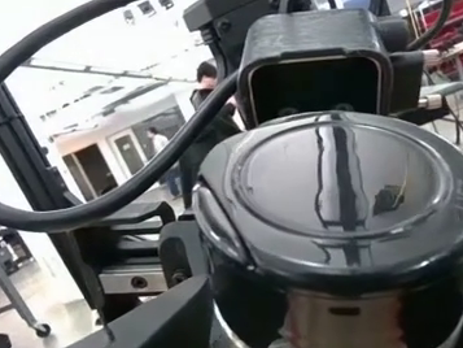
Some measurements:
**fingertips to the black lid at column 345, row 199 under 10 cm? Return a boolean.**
true

